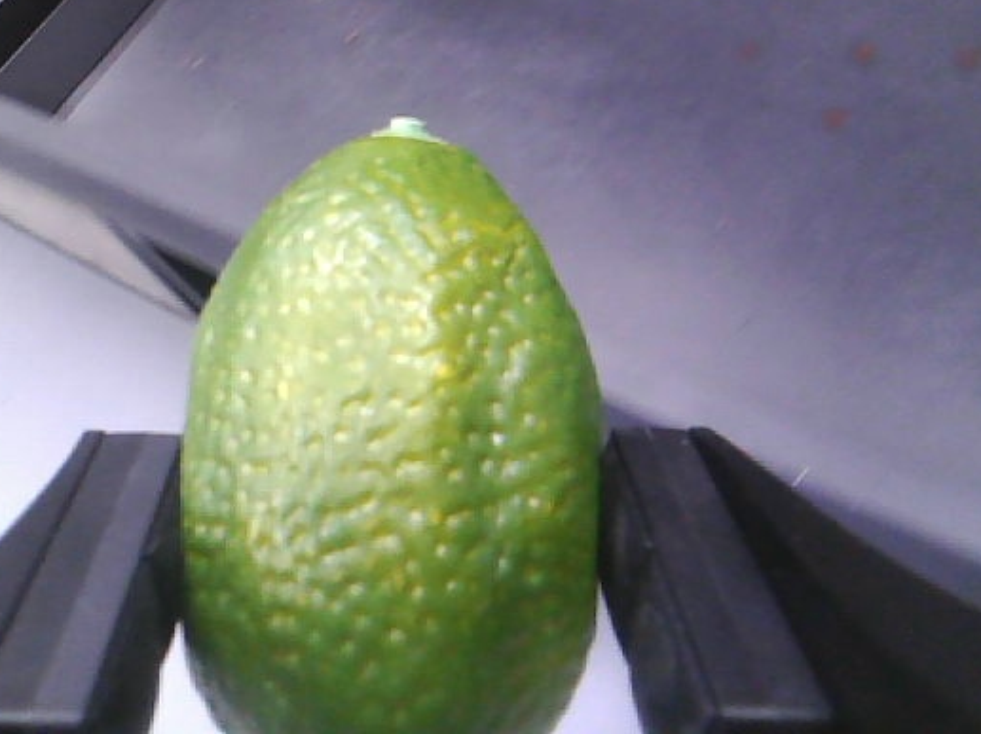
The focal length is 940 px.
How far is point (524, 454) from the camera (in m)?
0.111
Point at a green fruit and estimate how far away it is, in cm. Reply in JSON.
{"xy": [389, 450], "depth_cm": 10.5}
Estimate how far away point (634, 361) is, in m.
0.432
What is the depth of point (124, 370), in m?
1.394
